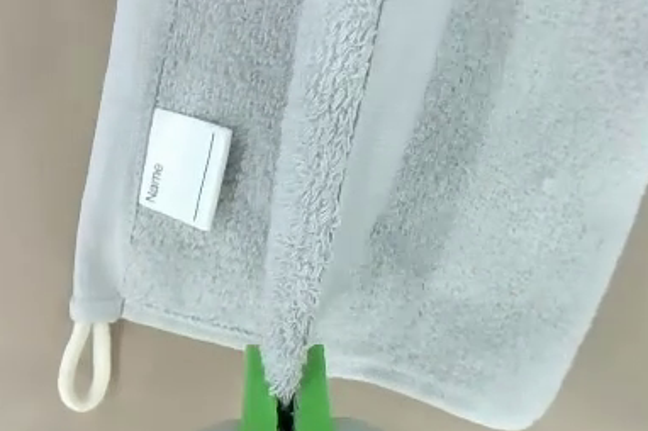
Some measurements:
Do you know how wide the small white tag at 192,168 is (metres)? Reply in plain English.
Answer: Measured across, the small white tag at 192,168 comes to 0.024 m.
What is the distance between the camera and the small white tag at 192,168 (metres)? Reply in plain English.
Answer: The camera is separated from the small white tag at 192,168 by 0.182 m.
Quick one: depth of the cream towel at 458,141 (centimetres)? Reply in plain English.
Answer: Measured from the camera, the cream towel at 458,141 is 17.7 cm away.
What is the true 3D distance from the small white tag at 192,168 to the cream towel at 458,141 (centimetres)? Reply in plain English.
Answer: Measured in 3D, the distance from the small white tag at 192,168 to the cream towel at 458,141 is 8.0 cm.
